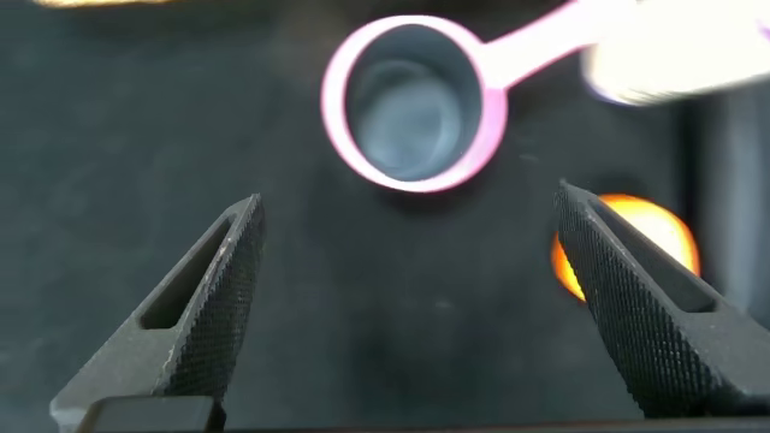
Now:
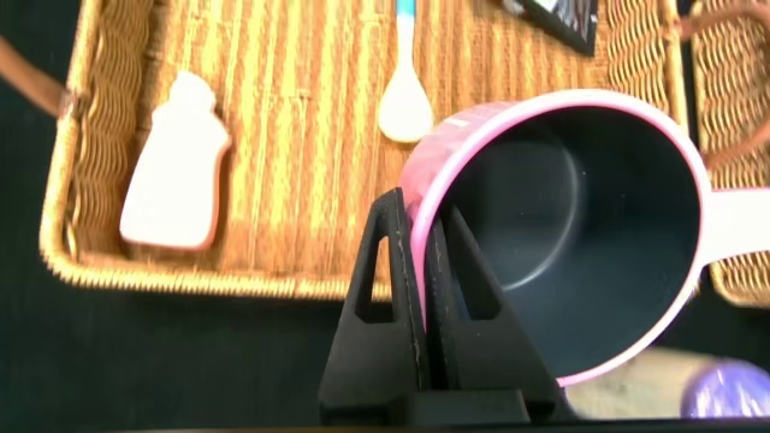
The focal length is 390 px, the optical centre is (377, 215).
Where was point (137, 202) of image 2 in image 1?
out of view
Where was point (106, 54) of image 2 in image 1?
out of view
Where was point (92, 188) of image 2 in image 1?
out of view
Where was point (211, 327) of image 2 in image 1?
[174, 49]
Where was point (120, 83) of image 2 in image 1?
out of view
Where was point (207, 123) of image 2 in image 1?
out of view
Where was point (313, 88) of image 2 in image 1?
out of view
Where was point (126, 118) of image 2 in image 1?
out of view
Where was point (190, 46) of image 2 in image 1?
out of view
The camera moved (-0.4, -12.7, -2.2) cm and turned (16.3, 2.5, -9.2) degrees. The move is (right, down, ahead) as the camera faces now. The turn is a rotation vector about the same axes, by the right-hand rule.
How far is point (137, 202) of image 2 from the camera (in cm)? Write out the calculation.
In image 1: out of view, so can't triangulate
Estimated depth ≈ 23.7 cm
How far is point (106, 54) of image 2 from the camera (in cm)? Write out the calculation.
In image 1: out of view, so can't triangulate
Estimated depth ≈ 23.3 cm
